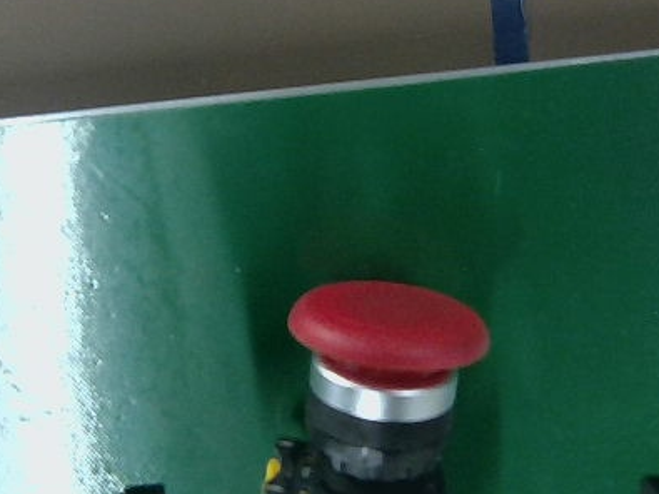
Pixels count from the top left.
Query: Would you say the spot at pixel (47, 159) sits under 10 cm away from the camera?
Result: No.
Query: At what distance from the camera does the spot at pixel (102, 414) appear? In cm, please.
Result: Roughly 18.0 cm.
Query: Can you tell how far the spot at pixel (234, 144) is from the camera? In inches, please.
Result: Approximately 6.6 in.
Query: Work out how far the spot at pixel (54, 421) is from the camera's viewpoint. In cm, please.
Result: Somewhere near 18.1 cm.
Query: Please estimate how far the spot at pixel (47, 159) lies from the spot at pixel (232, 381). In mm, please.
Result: About 64 mm.
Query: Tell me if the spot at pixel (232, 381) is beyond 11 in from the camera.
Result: No.
